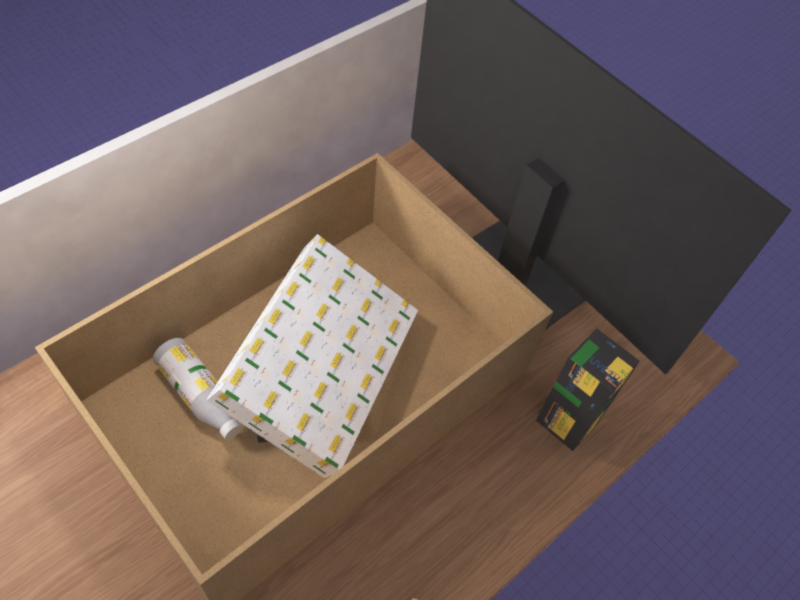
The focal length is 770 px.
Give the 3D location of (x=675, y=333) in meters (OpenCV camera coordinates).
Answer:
(0.394, 0.048, 1.095)

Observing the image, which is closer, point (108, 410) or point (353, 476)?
point (353, 476)

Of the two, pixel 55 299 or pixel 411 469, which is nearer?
pixel 411 469

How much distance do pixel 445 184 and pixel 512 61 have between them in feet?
1.365

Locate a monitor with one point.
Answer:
[584,177]

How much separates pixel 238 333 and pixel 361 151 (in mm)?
541

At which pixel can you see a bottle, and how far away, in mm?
(193, 384), 1137 mm

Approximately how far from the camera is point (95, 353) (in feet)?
3.648

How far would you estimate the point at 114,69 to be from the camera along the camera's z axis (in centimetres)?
279.1

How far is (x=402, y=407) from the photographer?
120.2 centimetres

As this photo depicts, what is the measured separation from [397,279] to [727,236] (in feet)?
1.881

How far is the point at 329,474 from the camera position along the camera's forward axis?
1.085 metres

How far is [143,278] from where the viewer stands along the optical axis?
1.409 metres

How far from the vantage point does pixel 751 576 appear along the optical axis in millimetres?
1930

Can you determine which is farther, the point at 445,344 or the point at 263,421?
the point at 445,344

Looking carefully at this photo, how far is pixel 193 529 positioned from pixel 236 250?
41.2cm

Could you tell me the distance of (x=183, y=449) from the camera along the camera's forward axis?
44.78 inches

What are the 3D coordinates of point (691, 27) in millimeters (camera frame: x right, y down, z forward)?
(1212, -1133, 3185)

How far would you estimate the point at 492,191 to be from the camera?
128.1 centimetres
